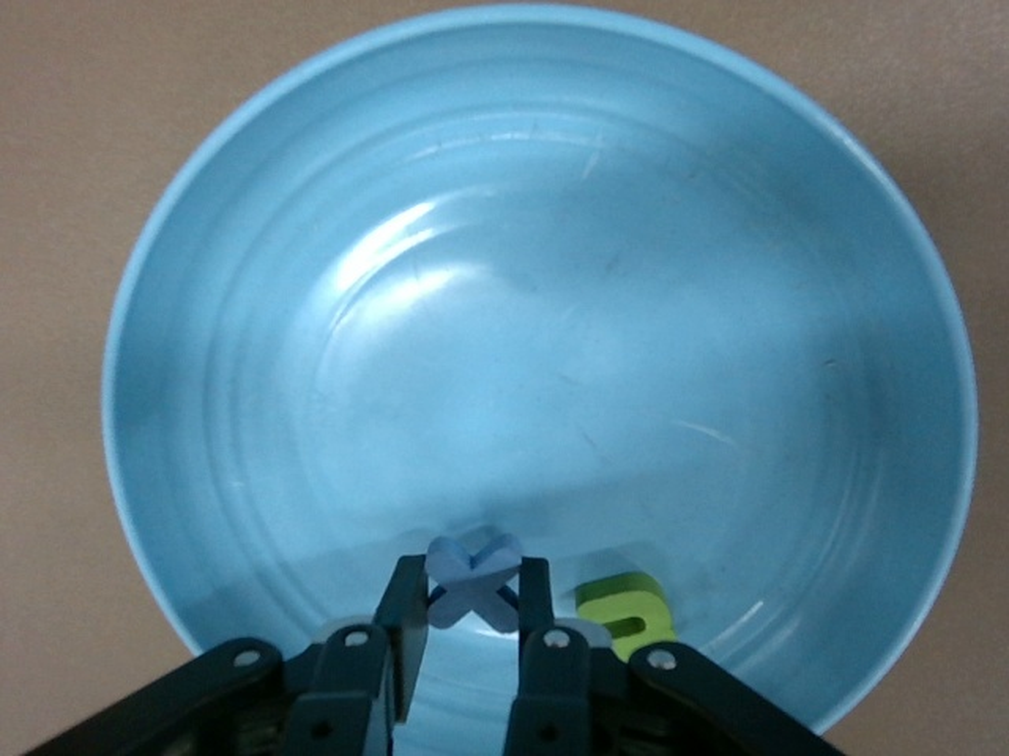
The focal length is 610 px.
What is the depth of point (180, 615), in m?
0.159
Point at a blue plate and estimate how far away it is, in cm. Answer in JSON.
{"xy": [286, 315], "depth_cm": 15.6}
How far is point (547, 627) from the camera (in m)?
0.121
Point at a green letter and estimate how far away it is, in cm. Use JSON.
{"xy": [626, 608], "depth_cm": 16.3}
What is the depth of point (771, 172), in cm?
12.8
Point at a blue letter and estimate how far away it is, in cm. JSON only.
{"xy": [475, 578], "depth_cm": 14.6}
